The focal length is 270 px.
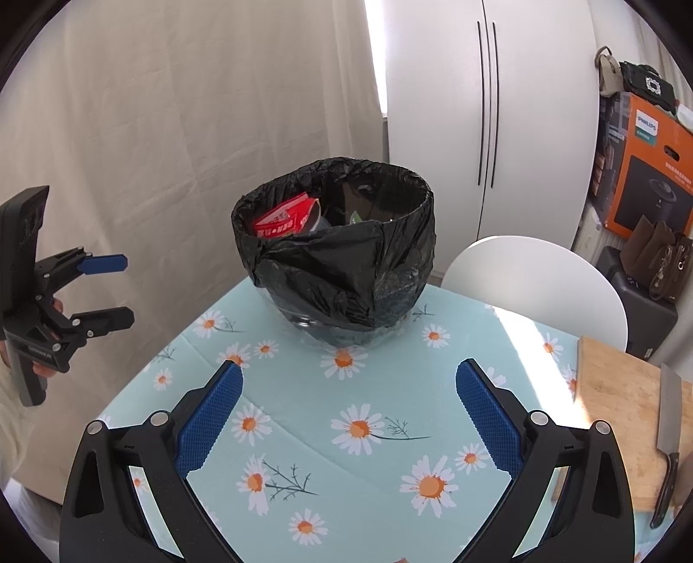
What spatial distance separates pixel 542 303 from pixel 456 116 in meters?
0.955

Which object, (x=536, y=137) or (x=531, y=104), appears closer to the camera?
(x=531, y=104)

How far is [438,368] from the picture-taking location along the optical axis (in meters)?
0.312

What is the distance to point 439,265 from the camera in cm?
147.2

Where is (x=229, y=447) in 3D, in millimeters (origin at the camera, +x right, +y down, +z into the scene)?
(-137, 189, 254)

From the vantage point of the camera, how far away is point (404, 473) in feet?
0.722

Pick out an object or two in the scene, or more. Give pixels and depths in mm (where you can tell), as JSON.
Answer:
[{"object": "cleaver", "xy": [668, 438]}, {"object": "wooden cutting board", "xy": [619, 415]}, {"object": "white chair", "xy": [532, 282], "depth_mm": 384}]

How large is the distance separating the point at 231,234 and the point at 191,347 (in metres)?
0.383

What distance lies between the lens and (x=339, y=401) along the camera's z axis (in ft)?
0.968

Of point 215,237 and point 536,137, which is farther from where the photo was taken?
point 536,137

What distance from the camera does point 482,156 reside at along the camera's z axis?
95.8cm

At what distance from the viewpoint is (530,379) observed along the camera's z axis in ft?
0.891

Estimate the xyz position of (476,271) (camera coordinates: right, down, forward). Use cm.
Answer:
(23.6, -2.9, 44.0)

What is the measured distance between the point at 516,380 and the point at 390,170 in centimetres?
33.4

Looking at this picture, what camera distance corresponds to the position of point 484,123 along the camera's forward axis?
856 millimetres

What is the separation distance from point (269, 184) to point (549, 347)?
0.478 m

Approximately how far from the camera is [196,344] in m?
0.381

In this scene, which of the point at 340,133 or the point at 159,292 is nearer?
the point at 159,292
